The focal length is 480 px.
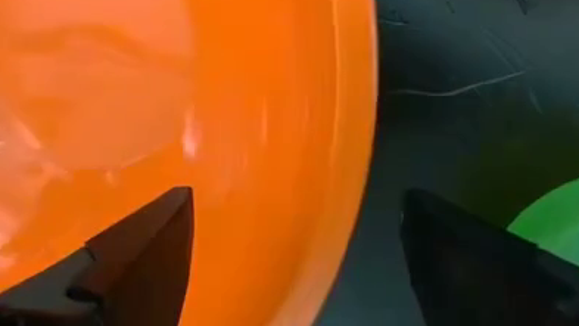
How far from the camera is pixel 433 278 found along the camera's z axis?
93 mm

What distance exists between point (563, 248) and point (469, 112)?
0.061 metres

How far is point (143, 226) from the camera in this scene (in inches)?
3.20

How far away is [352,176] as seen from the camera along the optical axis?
10.5cm

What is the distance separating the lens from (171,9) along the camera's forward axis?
16.4 cm

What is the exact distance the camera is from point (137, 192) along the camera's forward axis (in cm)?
18.0

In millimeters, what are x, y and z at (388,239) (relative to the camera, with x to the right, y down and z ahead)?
(40, 31, 205)

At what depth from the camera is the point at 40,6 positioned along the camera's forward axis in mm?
166

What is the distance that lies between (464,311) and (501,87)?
121 mm

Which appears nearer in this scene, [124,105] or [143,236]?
[143,236]

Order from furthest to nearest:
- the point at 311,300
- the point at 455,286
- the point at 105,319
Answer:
the point at 311,300 → the point at 455,286 → the point at 105,319

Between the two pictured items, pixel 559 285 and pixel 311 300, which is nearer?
pixel 559 285

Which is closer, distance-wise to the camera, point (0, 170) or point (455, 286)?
point (455, 286)

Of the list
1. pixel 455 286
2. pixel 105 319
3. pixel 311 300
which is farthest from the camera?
pixel 311 300

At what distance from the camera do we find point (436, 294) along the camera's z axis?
0.302ft

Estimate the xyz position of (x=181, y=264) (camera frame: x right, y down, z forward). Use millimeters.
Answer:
(-21, 20, 93)

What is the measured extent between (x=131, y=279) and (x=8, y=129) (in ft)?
0.480

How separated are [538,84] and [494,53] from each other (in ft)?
0.063

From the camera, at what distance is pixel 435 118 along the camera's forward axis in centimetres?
18.8

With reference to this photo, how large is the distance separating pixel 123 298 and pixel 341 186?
55 mm

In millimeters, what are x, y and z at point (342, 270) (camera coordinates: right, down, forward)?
(22, 46, 212)

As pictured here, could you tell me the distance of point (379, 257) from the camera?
0.208 meters
